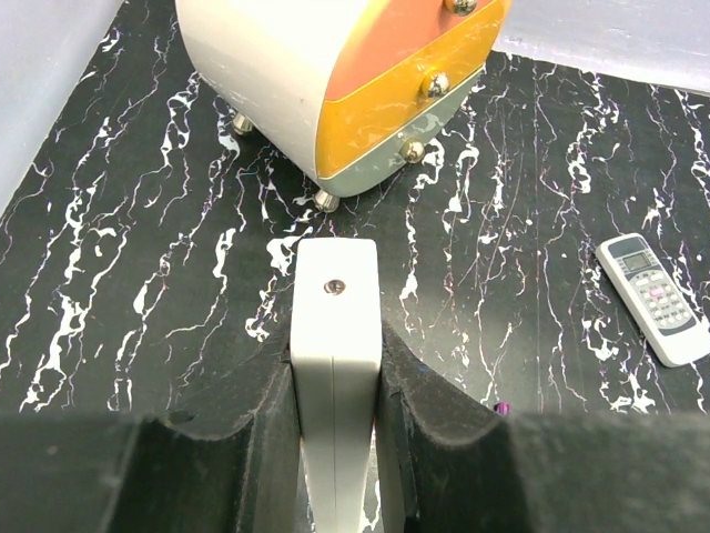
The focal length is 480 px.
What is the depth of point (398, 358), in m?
0.109
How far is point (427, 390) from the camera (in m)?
0.090
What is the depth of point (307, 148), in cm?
35.4
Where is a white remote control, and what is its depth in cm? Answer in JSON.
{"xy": [678, 338], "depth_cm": 44.3}
